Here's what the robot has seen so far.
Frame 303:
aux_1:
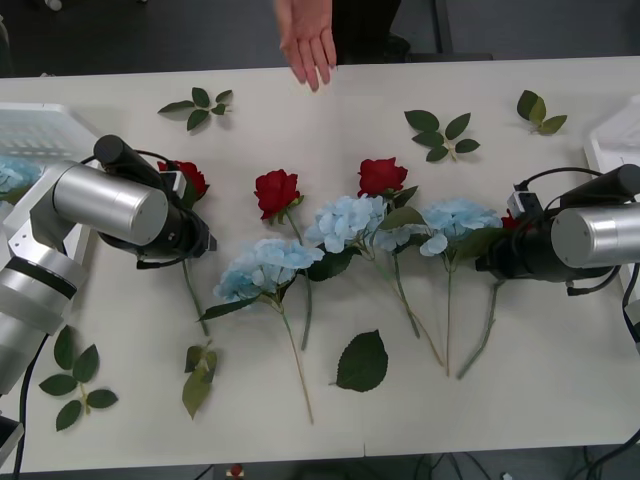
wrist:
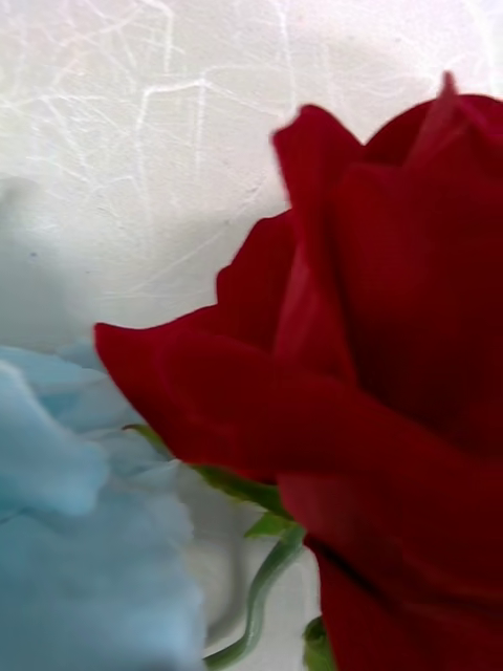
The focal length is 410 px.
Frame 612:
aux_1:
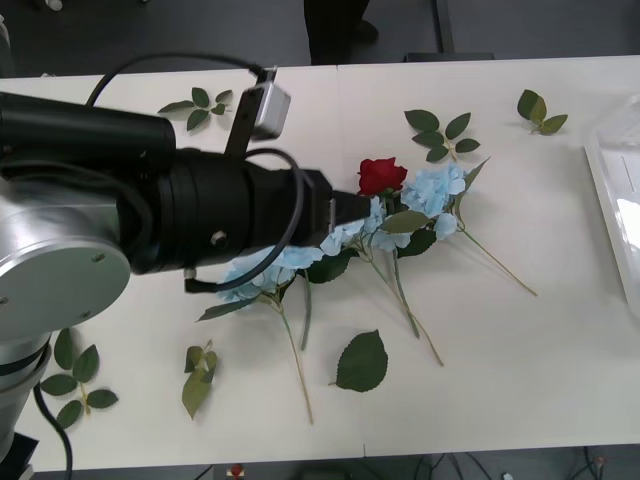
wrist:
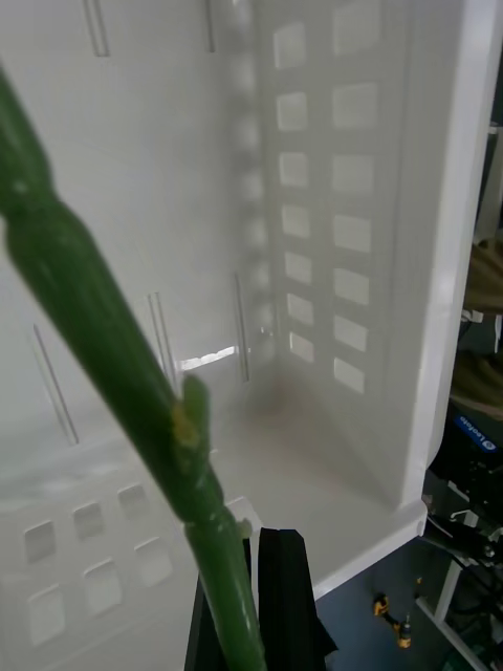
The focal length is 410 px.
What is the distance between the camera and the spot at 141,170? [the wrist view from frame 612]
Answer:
0.186 meters.
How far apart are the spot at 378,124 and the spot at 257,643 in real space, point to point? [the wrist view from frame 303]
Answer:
0.129 meters.
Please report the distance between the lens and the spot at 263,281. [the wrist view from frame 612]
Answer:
0.237 meters.
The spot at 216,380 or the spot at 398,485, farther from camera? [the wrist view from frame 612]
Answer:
The spot at 216,380.
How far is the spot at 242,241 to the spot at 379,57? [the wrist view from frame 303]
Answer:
0.043 meters.
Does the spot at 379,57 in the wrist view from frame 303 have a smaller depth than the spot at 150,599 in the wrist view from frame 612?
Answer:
Yes.
